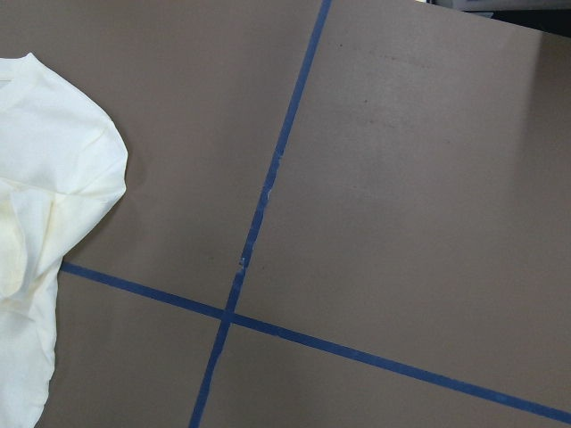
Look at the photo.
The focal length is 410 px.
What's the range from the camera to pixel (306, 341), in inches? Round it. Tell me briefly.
Pixel (306, 341) sits 16 inches from the camera.
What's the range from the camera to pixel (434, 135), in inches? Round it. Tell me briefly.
Pixel (434, 135) sits 18 inches from the camera.
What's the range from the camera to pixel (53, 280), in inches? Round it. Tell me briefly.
Pixel (53, 280) sits 17 inches from the camera.
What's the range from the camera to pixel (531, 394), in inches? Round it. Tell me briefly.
Pixel (531, 394) sits 16 inches from the camera.
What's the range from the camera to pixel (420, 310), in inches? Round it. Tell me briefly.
Pixel (420, 310) sits 16 inches from the camera.
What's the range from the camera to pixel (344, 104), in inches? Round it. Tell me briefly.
Pixel (344, 104) sits 18 inches from the camera.
